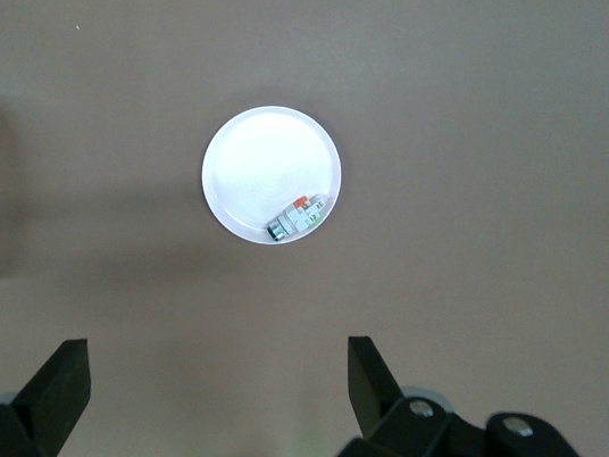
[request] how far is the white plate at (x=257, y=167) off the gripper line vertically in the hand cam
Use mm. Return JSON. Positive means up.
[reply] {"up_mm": 34}
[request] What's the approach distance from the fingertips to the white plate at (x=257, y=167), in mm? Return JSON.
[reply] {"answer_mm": 440}
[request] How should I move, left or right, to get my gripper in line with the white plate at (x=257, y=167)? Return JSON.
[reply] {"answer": "right"}
